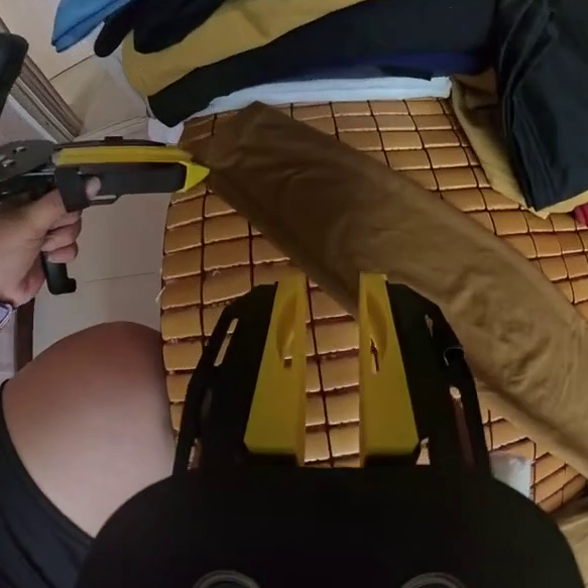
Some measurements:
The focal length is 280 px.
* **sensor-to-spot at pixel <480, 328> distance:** 0.183 m.
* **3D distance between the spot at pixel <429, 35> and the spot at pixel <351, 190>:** 0.140 m.
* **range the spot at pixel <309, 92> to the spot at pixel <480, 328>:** 0.270 m.
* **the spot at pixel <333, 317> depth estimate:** 0.197 m.
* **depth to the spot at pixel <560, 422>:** 0.157 m.
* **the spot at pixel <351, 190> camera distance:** 0.216 m.
